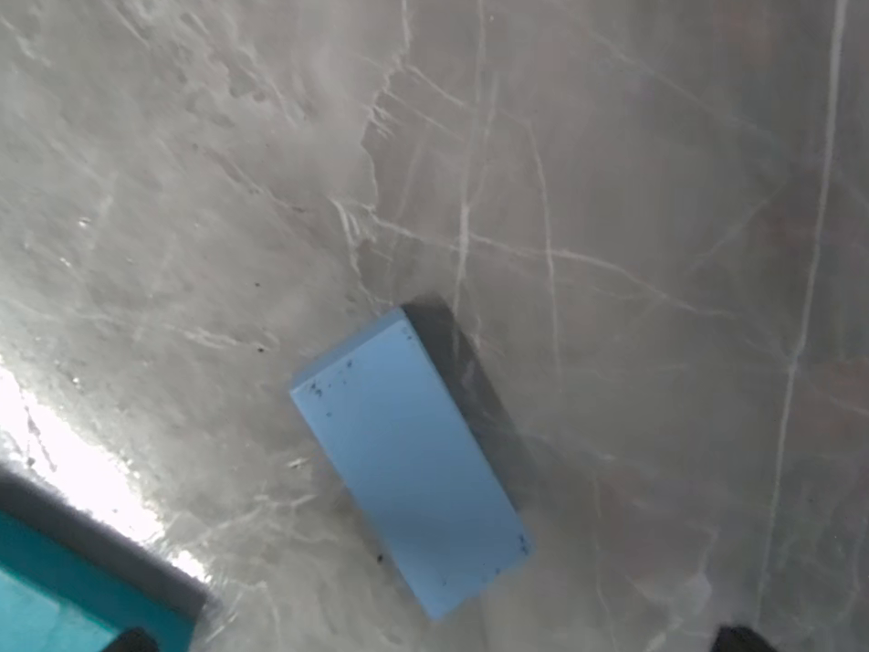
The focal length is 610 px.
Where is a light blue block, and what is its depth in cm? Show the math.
Pixel: (382, 415)
Edges: (341, 344), (488, 583)
Span in the image = sqrt((488 - 341)^2 + (583 - 344)^2) = 281 px
Physical span ≈ 6.3 cm
Depth = focal length * physical span / span in the image = 610 * 6.3 / 281 = 13.7 cm
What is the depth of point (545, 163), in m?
0.14
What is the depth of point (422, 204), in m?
0.14
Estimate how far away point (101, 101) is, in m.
0.13
